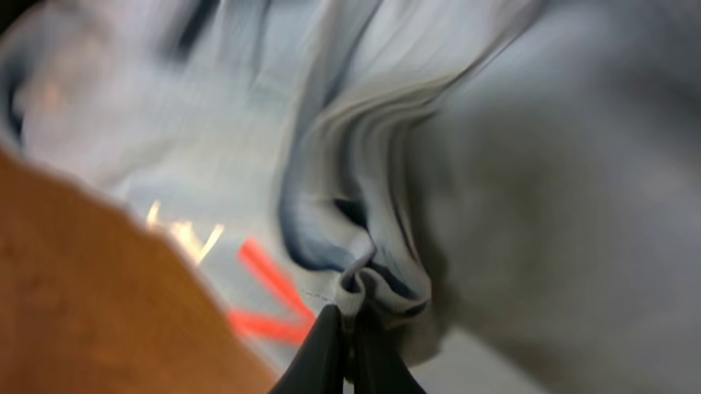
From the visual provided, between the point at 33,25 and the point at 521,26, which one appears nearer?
the point at 521,26

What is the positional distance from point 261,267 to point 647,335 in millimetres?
131

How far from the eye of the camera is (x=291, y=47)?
0.391 feet

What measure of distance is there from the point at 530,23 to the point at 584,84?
0.02 meters

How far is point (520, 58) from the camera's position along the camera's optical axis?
0.339 feet

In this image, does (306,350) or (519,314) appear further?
(519,314)

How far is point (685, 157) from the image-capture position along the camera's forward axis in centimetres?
9.5

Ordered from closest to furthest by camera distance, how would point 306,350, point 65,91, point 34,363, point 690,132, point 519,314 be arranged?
1. point 306,350
2. point 690,132
3. point 519,314
4. point 65,91
5. point 34,363

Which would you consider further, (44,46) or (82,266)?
(82,266)

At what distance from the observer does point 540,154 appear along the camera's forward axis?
107 mm

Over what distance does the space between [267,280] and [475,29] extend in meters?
0.12

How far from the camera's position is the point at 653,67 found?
0.10m

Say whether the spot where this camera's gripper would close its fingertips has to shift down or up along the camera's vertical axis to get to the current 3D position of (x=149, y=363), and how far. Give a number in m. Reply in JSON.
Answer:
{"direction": "down", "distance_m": 0.054}

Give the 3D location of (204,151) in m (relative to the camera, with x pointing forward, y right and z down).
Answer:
(0.141, -0.057, -0.018)

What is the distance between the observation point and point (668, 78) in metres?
0.09

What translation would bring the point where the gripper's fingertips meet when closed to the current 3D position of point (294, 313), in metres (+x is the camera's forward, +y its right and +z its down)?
(0.048, -0.021, 0.013)

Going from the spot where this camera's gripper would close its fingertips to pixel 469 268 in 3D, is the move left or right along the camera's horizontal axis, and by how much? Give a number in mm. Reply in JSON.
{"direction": "right", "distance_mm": 41}

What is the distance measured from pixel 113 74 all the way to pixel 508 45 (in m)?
0.15

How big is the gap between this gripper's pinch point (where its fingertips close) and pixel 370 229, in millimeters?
36

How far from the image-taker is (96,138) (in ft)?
0.51

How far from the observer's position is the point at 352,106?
0.380 ft

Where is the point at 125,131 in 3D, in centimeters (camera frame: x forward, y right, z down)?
(14.8, -9.3, -2.7)

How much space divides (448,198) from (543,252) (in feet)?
0.11

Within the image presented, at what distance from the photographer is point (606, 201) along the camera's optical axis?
10.3cm

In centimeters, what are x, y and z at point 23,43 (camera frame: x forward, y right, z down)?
(16.3, -15.0, -7.1)

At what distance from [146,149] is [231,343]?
0.09 metres

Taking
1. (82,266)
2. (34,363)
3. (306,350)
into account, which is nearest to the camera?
(306,350)
